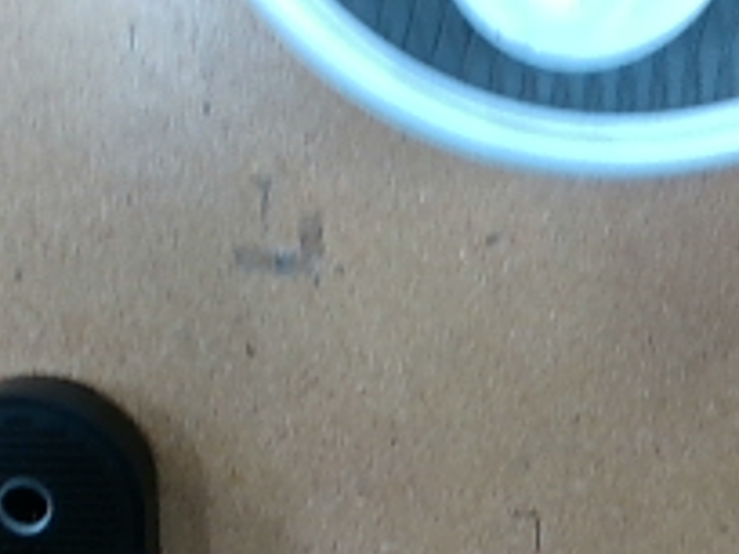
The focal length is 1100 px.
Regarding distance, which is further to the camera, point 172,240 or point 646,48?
point 172,240

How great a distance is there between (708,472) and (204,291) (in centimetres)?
27.2

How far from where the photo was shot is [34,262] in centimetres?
55.5

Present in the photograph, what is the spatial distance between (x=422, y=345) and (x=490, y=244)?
6.2 cm

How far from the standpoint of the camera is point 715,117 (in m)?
0.341

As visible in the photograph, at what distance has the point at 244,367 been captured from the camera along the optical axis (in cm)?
56.3

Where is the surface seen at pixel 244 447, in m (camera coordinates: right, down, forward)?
(-0.065, 0.088, 0.573)

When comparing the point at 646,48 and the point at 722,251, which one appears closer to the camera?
the point at 646,48

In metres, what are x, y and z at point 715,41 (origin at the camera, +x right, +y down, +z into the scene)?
(0.106, -0.072, 0.340)

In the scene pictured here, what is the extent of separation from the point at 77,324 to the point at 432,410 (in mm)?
184

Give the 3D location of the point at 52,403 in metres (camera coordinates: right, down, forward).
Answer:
(-0.154, 0.062, 0.541)

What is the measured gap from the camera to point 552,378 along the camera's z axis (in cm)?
55.5

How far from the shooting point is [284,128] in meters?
0.532

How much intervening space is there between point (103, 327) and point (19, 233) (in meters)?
0.061

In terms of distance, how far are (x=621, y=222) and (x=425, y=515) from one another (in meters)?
0.183

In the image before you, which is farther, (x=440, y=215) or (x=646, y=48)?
(x=440, y=215)

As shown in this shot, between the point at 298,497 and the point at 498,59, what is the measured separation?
1.003 feet

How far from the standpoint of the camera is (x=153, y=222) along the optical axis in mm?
547

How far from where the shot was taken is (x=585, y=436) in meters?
0.561

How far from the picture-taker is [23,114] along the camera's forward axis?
0.537 meters

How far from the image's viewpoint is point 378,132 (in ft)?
1.739
